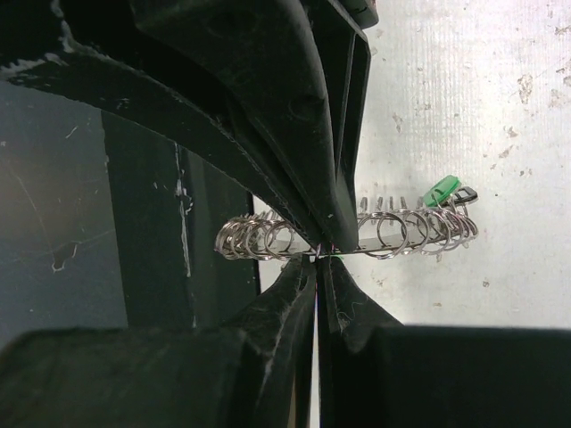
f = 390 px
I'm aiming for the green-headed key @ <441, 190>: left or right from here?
For the green-headed key @ <441, 190>, it's right.
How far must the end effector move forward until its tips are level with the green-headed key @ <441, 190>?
5.2 in from the fingertips.
